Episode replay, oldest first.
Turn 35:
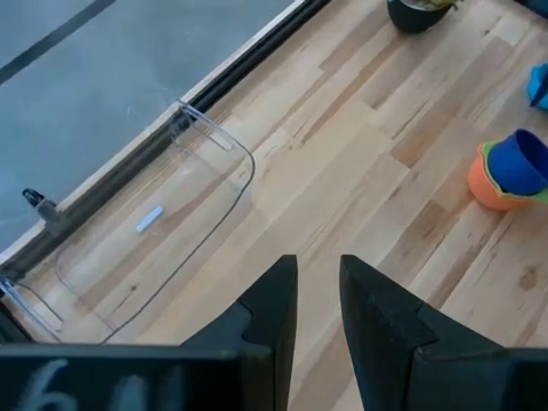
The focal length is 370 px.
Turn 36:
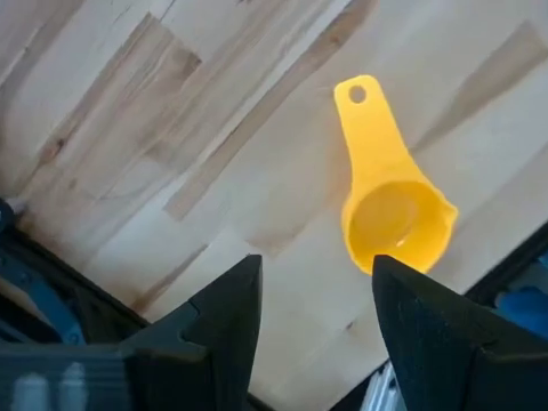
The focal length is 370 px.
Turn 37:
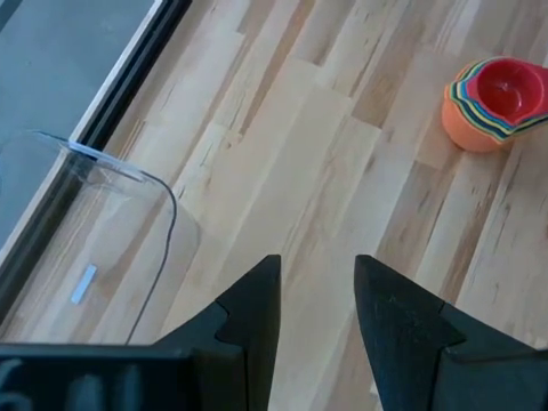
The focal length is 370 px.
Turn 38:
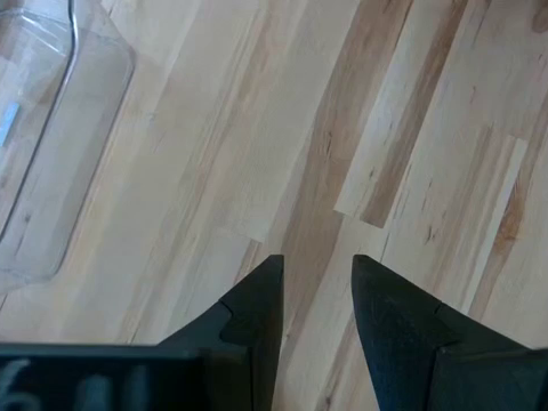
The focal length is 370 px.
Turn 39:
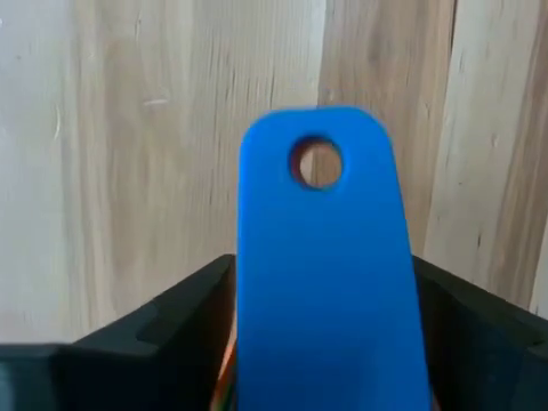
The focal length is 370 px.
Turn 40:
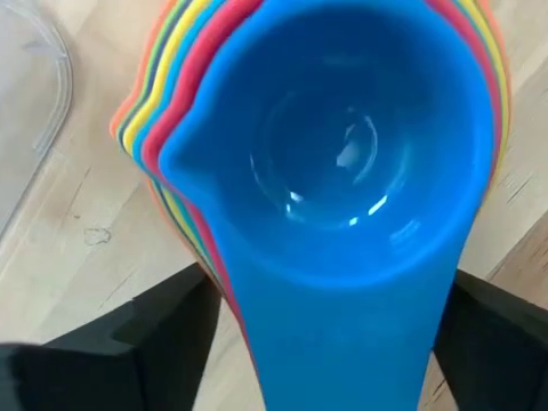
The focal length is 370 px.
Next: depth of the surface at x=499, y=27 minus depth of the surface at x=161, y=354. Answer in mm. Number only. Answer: 61
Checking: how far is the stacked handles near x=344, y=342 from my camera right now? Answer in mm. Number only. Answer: 78
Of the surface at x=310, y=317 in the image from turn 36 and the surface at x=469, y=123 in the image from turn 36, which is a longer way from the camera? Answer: surface at x=310, y=317 in the image from turn 36
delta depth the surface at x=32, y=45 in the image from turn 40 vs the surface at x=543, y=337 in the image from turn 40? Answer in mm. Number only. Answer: 66
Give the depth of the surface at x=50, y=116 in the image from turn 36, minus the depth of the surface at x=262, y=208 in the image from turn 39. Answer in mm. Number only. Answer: 179
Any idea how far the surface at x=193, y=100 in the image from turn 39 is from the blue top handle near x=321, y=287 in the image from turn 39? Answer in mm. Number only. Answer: 85
